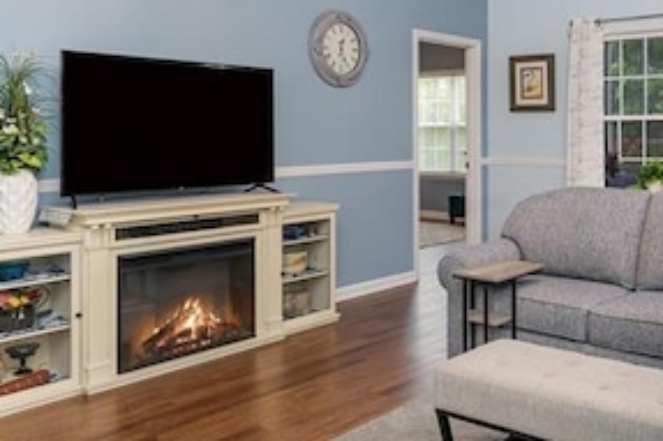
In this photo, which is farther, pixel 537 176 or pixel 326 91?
pixel 537 176

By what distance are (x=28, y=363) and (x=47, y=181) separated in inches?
36.2

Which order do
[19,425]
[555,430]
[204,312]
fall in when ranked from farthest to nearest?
[204,312], [19,425], [555,430]

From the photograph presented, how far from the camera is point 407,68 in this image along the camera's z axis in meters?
5.80

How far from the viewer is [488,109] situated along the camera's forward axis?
6682mm

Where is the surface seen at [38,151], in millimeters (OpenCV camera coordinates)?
(-1387, -367, 3855)

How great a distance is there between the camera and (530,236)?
3819 millimetres

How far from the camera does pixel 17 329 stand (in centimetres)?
384

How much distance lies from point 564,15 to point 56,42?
4.09 metres

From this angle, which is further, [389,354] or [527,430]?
[389,354]

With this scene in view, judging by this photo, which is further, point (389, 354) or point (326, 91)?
point (326, 91)

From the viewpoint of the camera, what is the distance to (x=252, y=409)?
3555mm

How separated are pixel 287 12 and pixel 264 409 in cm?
274

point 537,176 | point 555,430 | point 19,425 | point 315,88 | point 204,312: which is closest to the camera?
point 555,430

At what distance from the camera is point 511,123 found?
651 centimetres

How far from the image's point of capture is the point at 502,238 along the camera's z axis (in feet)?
13.0

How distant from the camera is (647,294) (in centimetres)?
324

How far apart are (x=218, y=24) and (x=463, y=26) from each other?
2.55 meters

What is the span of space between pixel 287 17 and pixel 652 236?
116 inches

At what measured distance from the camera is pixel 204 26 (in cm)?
463

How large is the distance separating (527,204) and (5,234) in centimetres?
263

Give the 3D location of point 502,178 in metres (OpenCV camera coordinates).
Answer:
(1.65, -0.40, 6.65)

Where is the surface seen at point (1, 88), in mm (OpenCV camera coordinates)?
(-1585, -680, 3897)
